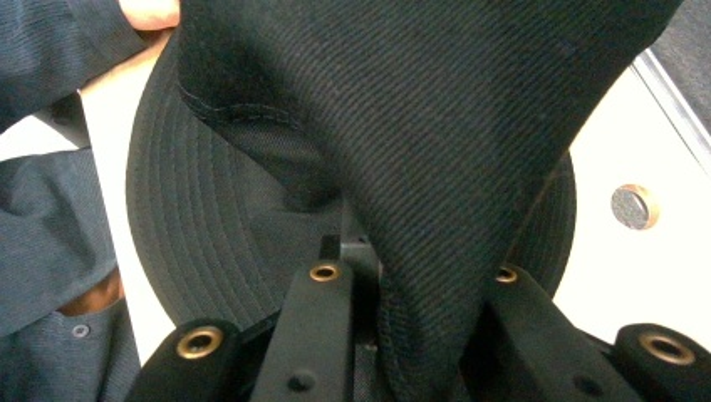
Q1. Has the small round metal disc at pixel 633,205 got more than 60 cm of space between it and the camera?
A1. no

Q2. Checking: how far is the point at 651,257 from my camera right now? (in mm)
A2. It's about 363 mm away.

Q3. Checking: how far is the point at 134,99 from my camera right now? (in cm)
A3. Close to 42.8 cm.

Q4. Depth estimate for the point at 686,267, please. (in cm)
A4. Maybe 35.9 cm.

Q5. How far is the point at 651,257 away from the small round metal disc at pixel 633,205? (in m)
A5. I'd say 0.055 m.

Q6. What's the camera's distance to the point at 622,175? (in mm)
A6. 386 mm or so.

